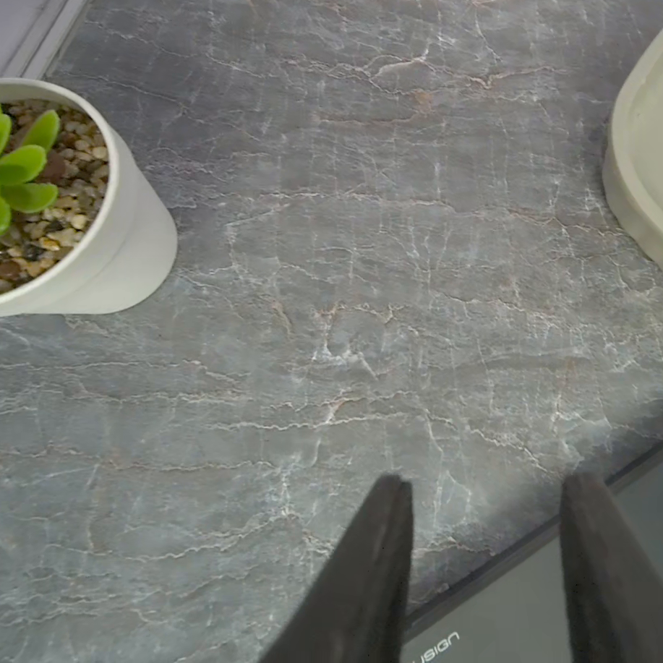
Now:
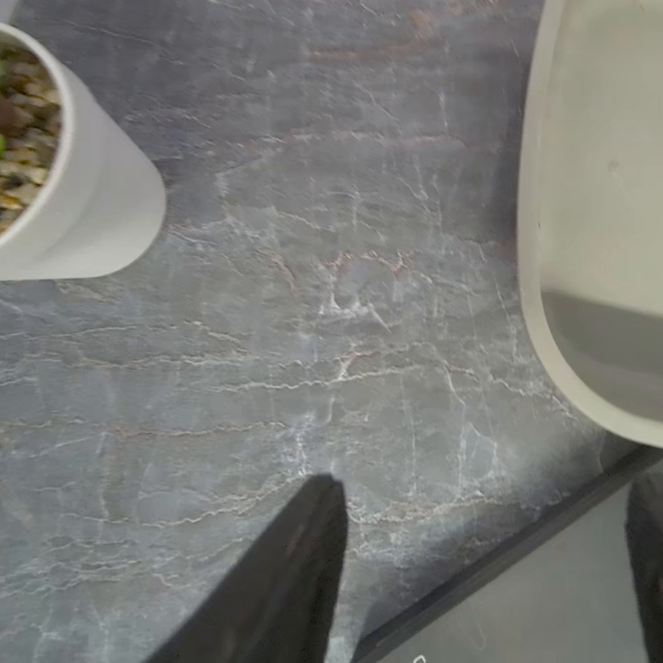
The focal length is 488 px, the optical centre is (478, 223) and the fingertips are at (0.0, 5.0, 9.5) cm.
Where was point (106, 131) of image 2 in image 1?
[138, 181]
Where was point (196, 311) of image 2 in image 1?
[196, 351]
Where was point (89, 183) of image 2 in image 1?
[123, 228]
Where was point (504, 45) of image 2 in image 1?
[494, 124]
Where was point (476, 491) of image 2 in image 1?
[449, 537]
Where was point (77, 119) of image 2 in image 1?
[119, 172]
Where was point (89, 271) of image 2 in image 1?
[101, 308]
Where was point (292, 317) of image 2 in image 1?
[286, 361]
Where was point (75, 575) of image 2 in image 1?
[53, 607]
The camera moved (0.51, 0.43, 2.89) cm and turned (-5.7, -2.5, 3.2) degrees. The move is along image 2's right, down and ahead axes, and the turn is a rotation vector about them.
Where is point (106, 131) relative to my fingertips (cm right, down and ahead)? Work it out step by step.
Match in image 1: (138, 181)
Lens distortion: small
Corrected for the turn = (138, 181) rotated by (5.7, 2.5, -3.2) degrees = (162, 152)
Shift in x = 162 - 106 = 56 px
Pixels from centre = 162 - 478 = -316 px
Depth = (focal length × move right - pixels from centre × move ahead) / shift = (488 × 0.51 - (-316) × 2.89) / 56 = (248.88 - (-913.24)) / 56 = 1162.12 / 56 = 20.8 cm
Right of the camera ≈ -15.9 cm
Down from the camera ≈ -3.7 cm
Offset = (right, down, depth) - fingertips = (-15.9, -3.7, 20.8) - (0.0, 5.0, 9.5) = (-15.9, -8.7, 11.3) cm
Is that point where the fingertips would close? no
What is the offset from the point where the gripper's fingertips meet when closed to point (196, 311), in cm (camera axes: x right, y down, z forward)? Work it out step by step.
Match in image 1: (196, 351)
Lens distortion: small
Corrected for the turn = (196, 351) rotated by (5.7, 2.5, -3.2) degrees = (235, 312)
Shift in x = 235 - 196 = 39 px
Pixels from centre = 235 - 478 = -243 px
Depth = (focal length × move right - pixels from centre × move ahead) / shift = (488 × 0.51 - (-243) × 2.89) / 39 = (248.88 - (-702.27)) / 39 = 951.15 / 39 = 24.4 cm
Right of the camera ≈ -14.1 cm
Down from the camera ≈ 4.1 cm
Offset = (right, down, depth) - fingertips = (-14.1, 4.1, 24.4) - (0.0, 5.0, 9.5) = (-14.1, -0.9, 14.9) cm
Is that point where the fingertips would close? no
